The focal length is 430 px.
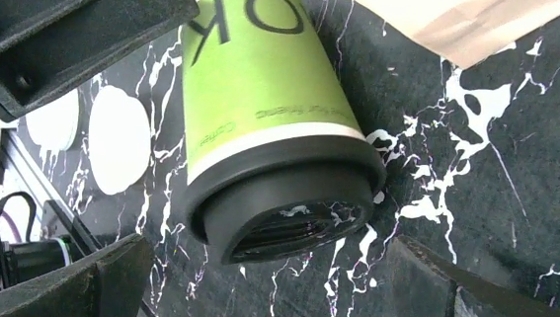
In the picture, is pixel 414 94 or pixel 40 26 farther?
pixel 414 94

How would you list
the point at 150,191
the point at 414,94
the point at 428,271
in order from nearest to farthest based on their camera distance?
the point at 428,271 → the point at 414,94 → the point at 150,191

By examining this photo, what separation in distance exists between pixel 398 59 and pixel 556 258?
0.106 metres

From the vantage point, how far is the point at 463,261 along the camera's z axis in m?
0.176

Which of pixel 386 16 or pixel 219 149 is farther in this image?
pixel 219 149

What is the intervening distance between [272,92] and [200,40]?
0.153ft

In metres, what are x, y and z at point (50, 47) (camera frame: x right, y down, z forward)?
(-0.089, -0.043, 0.170)

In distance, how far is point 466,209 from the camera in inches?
6.93

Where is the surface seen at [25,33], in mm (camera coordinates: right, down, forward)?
(-92, -45, 160)

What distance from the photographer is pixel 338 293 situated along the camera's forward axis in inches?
8.68

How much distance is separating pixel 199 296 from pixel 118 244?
194 mm

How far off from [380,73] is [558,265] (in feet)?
0.364

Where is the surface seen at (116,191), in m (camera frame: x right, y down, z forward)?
(-0.144, 0.029, 0.377)

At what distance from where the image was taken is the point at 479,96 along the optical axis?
175mm

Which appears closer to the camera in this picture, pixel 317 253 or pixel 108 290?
pixel 108 290

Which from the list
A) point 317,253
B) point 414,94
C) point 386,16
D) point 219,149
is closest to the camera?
point 386,16

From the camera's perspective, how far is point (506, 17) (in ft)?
0.494

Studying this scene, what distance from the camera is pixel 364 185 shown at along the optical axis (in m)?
0.166

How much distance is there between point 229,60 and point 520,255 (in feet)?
0.452

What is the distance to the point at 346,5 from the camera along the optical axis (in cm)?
22.3

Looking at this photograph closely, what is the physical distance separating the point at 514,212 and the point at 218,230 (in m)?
0.114

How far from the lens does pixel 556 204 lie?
6.03 inches

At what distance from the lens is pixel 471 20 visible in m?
0.145
